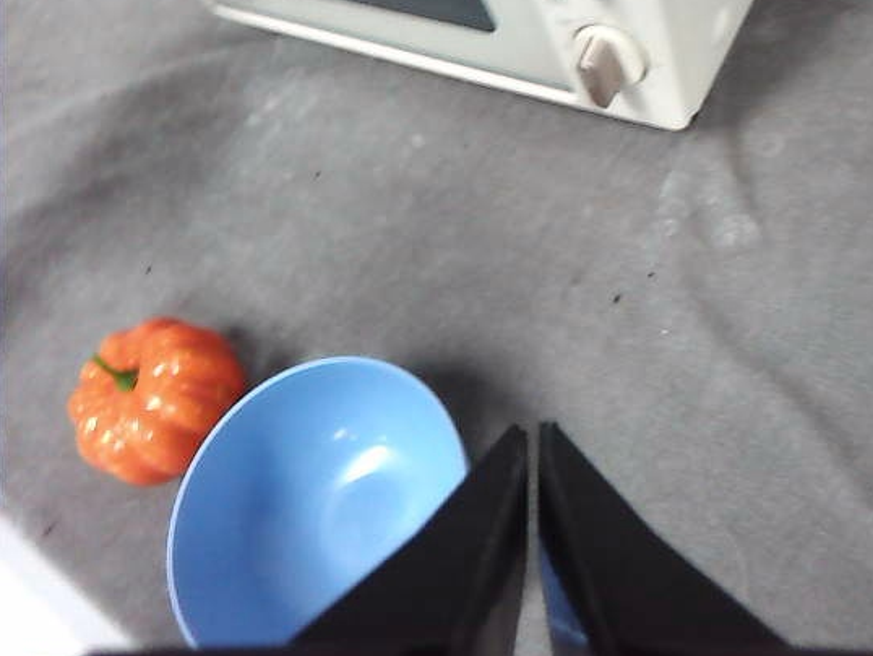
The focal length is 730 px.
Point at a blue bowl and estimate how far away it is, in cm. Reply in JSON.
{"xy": [330, 465], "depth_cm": 36.1}
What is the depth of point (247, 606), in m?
0.320
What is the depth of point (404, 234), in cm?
42.1
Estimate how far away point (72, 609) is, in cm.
37.2
